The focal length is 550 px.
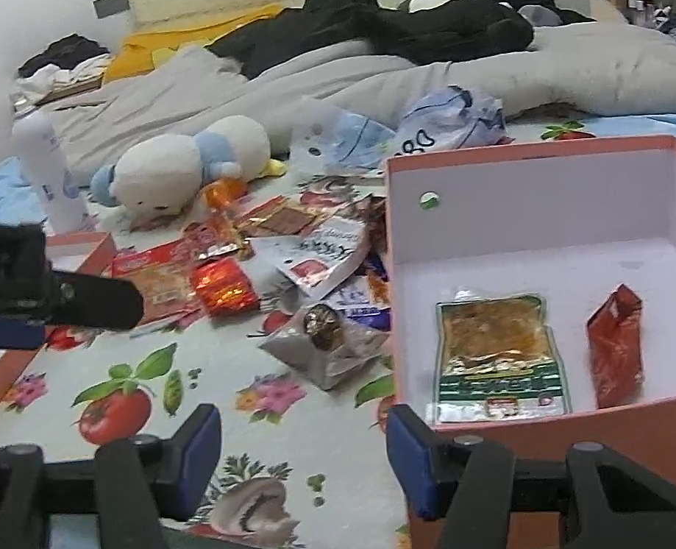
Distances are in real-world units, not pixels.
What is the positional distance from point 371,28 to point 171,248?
65.2 cm

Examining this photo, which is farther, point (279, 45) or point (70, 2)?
point (70, 2)

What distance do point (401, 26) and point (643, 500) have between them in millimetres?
1065

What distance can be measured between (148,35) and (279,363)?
1920 millimetres

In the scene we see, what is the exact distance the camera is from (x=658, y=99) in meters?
0.776

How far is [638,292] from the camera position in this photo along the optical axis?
0.458 metres

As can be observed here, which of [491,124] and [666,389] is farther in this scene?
[491,124]

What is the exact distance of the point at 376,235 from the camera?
56.8cm

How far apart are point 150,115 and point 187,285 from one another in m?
0.633

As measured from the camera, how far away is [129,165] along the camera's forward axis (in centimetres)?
69.6

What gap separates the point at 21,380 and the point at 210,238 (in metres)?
0.281

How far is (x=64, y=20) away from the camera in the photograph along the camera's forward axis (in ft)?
6.791

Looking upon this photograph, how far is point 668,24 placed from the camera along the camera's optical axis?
1668 millimetres

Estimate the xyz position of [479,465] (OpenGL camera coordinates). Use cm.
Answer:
(2.4, -3.2, -8.6)

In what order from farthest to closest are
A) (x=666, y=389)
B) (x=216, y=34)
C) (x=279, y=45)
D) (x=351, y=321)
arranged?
(x=216, y=34) → (x=279, y=45) → (x=351, y=321) → (x=666, y=389)

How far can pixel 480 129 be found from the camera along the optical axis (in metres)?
0.716

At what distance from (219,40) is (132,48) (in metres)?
0.726

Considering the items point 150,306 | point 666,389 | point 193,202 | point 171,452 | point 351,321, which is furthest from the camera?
point 193,202

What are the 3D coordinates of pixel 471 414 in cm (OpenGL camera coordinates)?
(9.7, -10.0, -37.4)

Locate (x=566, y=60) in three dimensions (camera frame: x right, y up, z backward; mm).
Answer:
(398, 368, -835)

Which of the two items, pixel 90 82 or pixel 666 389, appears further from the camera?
pixel 90 82

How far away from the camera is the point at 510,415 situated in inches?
14.34

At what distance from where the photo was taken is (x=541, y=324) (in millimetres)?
432
